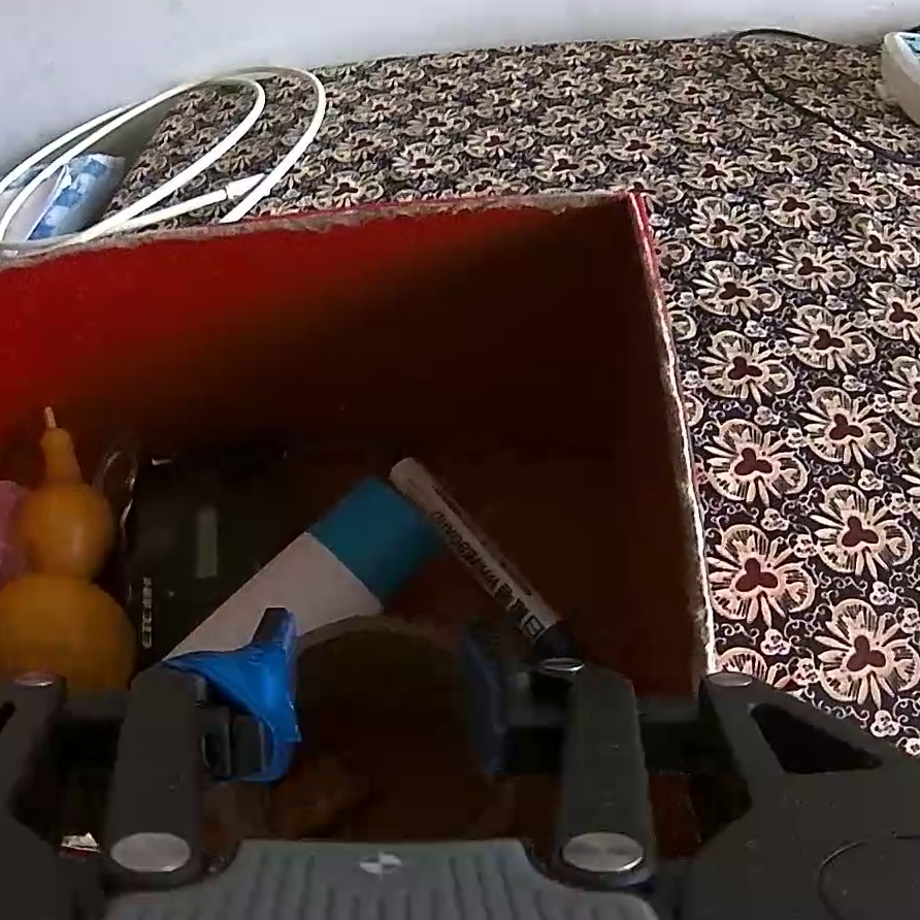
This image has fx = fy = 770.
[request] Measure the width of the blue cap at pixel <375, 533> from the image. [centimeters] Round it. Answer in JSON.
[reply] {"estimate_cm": 4}
